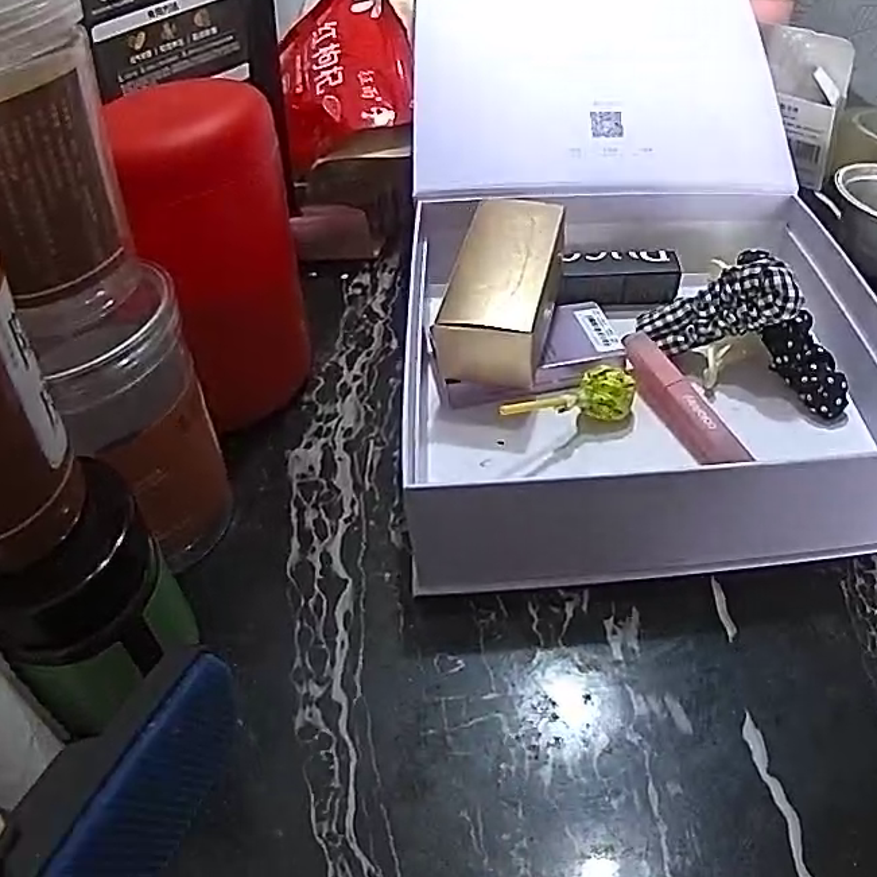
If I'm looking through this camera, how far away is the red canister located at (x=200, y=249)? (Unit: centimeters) I'd say 31.9 centimeters.
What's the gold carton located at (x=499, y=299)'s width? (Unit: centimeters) Something like 4.9 centimeters.
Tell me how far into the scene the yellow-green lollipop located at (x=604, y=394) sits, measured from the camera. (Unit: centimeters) 37.5 centimeters from the camera.
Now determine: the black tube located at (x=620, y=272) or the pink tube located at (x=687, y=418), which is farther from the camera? That's the black tube.
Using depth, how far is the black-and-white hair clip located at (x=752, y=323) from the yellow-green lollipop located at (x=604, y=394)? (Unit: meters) I get 0.083 meters.
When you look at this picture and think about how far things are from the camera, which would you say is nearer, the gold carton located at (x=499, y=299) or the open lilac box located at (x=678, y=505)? Pretty sure it's the open lilac box.
